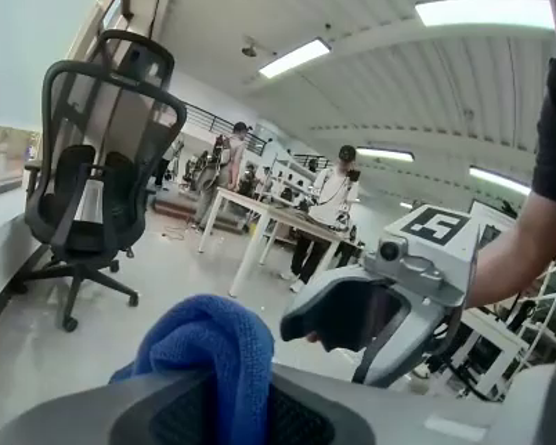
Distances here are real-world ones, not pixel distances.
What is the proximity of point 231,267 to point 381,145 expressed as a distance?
3.81 meters

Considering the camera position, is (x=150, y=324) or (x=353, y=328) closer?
(x=353, y=328)

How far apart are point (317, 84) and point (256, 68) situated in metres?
1.01

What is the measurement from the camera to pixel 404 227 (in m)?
0.20

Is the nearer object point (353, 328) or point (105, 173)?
point (353, 328)

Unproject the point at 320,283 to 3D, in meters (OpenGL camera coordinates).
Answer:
(0.040, -0.055, -0.188)

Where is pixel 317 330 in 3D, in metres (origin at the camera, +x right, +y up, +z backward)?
(0.039, -0.096, -0.174)

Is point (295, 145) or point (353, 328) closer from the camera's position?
point (353, 328)

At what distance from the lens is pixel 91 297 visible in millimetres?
767

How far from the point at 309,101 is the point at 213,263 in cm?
343.4

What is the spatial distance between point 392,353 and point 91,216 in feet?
2.81

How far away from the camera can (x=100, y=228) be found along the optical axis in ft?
1.99

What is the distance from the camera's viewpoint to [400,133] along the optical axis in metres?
3.44

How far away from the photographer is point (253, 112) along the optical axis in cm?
466.6

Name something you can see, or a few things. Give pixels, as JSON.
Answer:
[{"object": "cloth", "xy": [245, 379]}]

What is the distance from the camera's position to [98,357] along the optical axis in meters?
0.51

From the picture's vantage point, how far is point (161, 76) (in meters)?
0.61

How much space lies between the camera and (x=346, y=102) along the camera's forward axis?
134.74 inches
